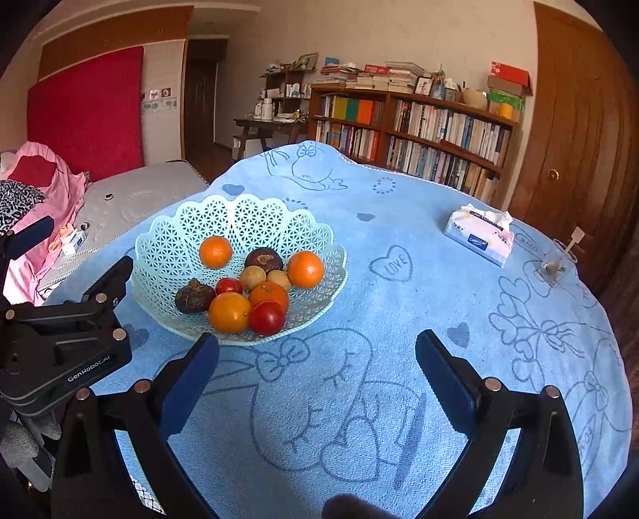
Question: Tell me if the orange at x=304, y=269 would slide into a 3 inches opening without touching the sides. Return a boolean.
Answer: true

Question: Can you estimate how far the blue cloth at x=300, y=418 is from the lattice basket at x=167, y=251? (in inches) Roughly is fine.
Answer: Around 9 inches.

